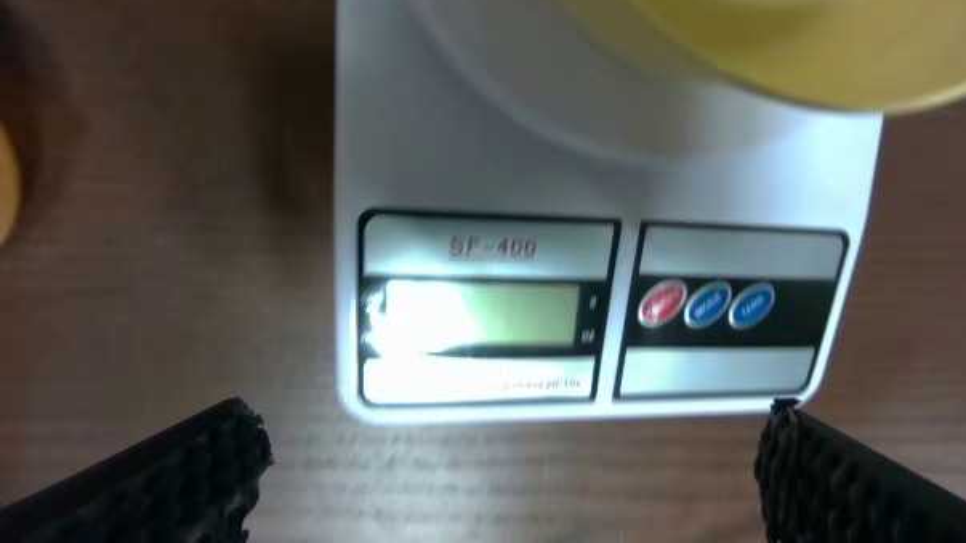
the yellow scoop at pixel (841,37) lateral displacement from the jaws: Right by 7.1 centimetres.
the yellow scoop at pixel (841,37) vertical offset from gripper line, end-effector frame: Up by 6.5 centimetres.
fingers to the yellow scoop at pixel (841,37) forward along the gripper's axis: 5.1 centimetres.
